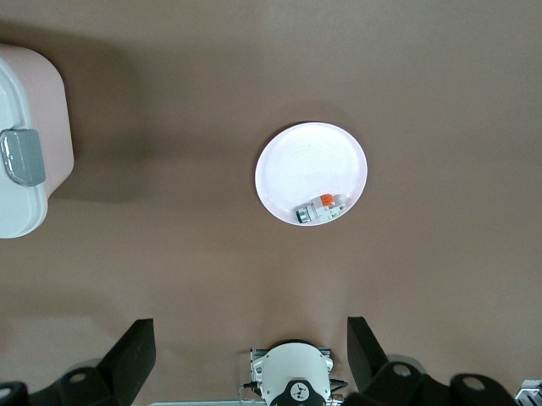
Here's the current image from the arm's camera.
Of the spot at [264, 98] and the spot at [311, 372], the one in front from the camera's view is the spot at [264, 98].
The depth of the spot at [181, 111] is 19.6 in.
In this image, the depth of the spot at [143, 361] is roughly 5.4 in.
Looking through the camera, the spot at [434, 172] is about 22.1 in away.
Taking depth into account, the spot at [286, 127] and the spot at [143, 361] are 16.9 in apart.
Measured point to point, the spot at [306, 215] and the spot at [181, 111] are 10.4 in apart.
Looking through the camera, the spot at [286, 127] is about 20.3 in away.
